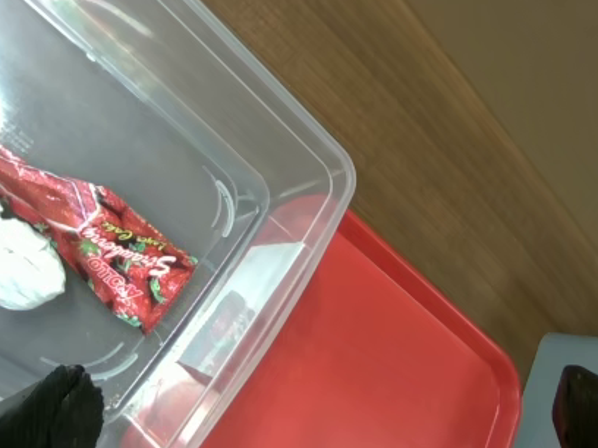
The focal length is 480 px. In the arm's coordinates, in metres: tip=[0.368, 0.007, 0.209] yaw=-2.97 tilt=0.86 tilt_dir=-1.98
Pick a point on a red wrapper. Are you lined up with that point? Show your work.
Red wrapper: at (137, 270)
Spot straight below the gripper: (121, 350)
Offset right in the image ~ 0.001 m
Offset up in the image ~ 0.046 m
Image right, in the arm's axes = (cos(yaw), sin(yaw)) = (cos(-2.97), sin(-2.97)) = (-0.985, -0.171)
Image up, in the arm's axes = (-sin(yaw), cos(yaw)) = (0.171, -0.985)
Move = offset right * image right + offset up * image up = 0.001 * (-0.985, -0.171) + 0.046 * (0.171, -0.985) = (0.007, -0.045) m
Goal = tip + move = (0.368, 0.007) + (0.007, -0.045) = (0.375, -0.038) m
Distance to move = sqrt(0.007**2 + (-0.045)**2) = 0.046 m
Lined up (within 0.02 m)? 0.046 >= 0.02, so no
